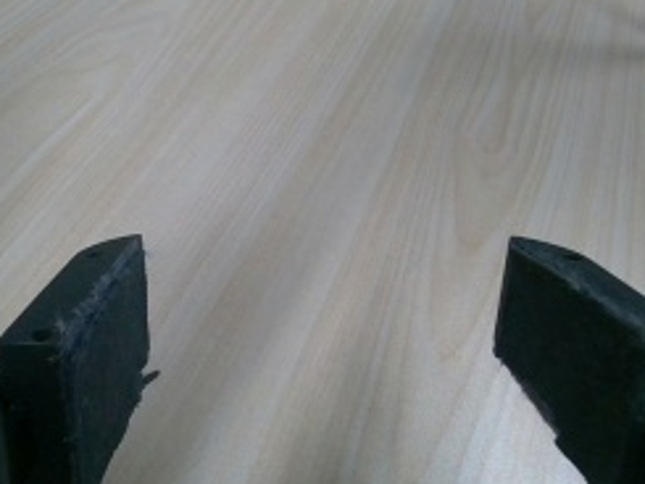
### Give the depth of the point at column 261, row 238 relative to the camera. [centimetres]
18.9 cm.

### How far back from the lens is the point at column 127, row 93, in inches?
9.1 in.

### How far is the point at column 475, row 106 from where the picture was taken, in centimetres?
24.3 cm.

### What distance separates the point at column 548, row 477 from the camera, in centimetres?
14.8 cm.

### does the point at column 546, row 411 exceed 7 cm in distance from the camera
Yes.

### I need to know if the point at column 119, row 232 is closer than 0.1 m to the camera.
No.

